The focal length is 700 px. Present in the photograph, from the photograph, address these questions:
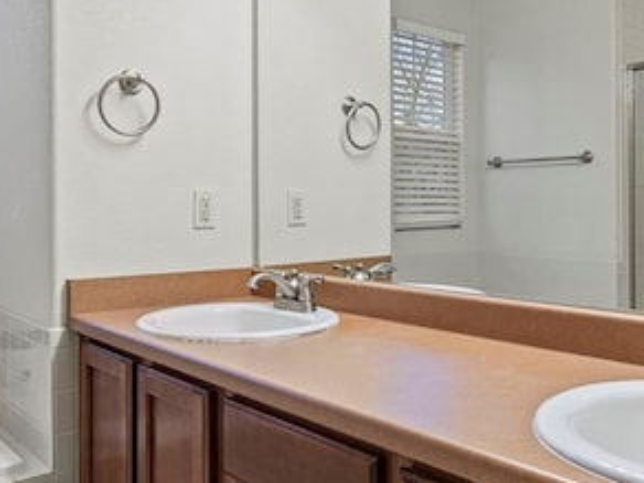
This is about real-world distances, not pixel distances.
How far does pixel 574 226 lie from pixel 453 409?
61 cm

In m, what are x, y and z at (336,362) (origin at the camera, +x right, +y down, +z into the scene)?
(0.03, 0.23, 1.39)

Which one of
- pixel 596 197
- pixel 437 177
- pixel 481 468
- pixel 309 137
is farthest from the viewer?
pixel 309 137

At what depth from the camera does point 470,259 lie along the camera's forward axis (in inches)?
67.1

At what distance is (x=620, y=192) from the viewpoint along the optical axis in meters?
1.38

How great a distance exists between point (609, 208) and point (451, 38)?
24.0 inches

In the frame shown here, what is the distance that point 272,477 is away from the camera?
1.27 meters

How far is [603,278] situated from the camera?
55.4 inches

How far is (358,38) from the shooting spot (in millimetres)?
2038

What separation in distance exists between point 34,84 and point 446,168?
47.3 inches

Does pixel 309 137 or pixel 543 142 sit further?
pixel 309 137

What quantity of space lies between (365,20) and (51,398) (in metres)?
1.36

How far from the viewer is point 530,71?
5.05ft

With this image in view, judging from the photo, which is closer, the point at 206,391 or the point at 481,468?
the point at 481,468

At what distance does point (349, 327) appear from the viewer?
1.79m

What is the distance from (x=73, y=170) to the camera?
1964 millimetres

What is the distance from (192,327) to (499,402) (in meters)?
1.06

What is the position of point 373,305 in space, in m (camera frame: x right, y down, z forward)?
(0.15, 0.17, 1.96)

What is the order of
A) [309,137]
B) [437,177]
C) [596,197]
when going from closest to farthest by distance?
[596,197]
[437,177]
[309,137]

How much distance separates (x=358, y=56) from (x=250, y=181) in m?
0.57

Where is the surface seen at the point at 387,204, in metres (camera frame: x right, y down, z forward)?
(0.19, -0.11, 1.96)

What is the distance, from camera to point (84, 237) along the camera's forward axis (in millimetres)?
1994

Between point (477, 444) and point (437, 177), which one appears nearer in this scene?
point (477, 444)
